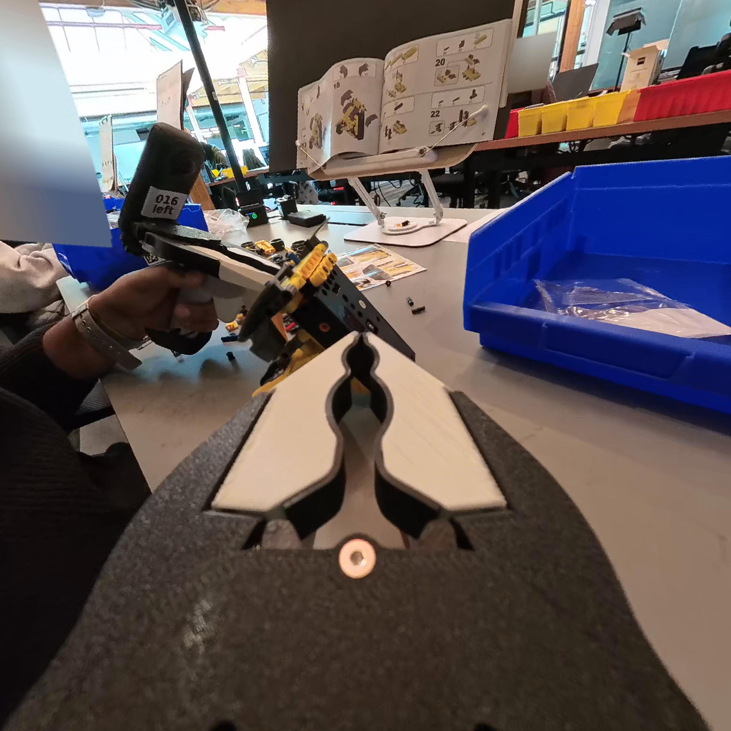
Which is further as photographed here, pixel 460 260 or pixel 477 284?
pixel 460 260

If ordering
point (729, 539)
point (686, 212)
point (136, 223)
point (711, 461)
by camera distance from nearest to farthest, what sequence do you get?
point (729, 539)
point (711, 461)
point (136, 223)
point (686, 212)

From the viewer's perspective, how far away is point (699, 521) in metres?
0.152

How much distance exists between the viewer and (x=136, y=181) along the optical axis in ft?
0.899

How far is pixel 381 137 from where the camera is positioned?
48.5cm

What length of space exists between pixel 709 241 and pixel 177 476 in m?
0.522

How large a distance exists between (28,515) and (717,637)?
14.16 inches

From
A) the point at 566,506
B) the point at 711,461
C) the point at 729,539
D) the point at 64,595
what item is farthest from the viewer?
the point at 64,595

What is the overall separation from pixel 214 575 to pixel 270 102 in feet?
2.632

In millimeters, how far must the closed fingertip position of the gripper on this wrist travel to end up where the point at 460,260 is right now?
380

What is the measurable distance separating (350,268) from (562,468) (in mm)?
423

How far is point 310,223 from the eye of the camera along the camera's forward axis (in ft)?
2.682

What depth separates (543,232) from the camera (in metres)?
0.341

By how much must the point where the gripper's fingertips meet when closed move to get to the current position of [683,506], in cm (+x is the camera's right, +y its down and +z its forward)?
(16.4, 8.7, 0.5)

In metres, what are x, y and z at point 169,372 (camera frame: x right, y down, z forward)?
(-0.221, 0.008, 0.345)

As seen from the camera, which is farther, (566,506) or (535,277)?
(535,277)

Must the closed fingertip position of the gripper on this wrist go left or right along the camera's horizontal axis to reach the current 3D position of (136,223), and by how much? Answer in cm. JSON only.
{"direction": "left", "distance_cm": 21.2}

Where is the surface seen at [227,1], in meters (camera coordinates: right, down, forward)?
(-2.188, -5.751, 4.848)

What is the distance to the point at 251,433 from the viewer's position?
81 millimetres

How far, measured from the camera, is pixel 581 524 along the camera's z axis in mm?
61

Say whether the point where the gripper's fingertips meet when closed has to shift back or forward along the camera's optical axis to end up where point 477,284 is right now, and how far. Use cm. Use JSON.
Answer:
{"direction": "forward", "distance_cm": 10.7}

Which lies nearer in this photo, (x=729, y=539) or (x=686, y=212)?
(x=729, y=539)

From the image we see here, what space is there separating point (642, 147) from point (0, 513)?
6.680ft

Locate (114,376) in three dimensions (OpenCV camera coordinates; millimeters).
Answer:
(-297, 13, 362)

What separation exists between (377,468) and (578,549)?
0.136 feet

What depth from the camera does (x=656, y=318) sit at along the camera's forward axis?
26.5cm

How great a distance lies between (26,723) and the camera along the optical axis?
3.9 cm
